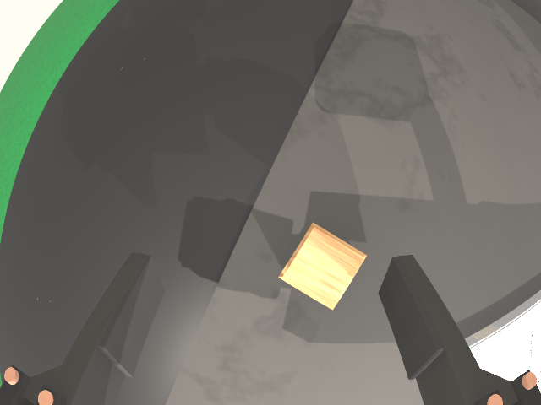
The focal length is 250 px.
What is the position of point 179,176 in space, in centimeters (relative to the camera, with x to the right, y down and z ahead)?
(-4.7, -1.3, 12.2)

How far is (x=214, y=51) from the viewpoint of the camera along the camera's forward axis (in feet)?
0.438

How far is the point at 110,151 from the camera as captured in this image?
13.1cm

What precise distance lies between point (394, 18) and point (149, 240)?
20.6 cm

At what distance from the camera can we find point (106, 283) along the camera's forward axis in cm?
11.8

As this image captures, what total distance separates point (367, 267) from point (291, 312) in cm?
3.9

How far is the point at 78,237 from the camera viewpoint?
12.5 centimetres

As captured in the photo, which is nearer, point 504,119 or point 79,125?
point 504,119

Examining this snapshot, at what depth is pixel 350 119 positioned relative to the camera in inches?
4.47

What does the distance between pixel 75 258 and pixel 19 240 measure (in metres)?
0.091

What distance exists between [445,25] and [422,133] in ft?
0.350

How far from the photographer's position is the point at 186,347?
0.107 m

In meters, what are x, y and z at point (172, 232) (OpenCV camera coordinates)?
(-0.049, 0.015, 0.117)

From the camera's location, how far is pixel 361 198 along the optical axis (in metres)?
0.107

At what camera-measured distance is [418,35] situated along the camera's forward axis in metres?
0.118

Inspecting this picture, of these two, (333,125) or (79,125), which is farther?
(79,125)
